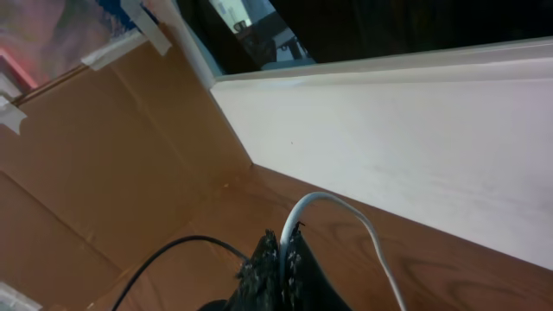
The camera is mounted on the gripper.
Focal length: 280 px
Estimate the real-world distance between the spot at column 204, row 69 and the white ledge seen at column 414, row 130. I'd say 779 mm.
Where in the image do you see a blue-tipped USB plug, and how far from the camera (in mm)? This image doesn't seem to have a blue-tipped USB plug in it.
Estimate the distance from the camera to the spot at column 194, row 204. Roughly 1072 mm from the viewpoint.
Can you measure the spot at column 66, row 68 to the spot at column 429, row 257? roughly 1073 mm
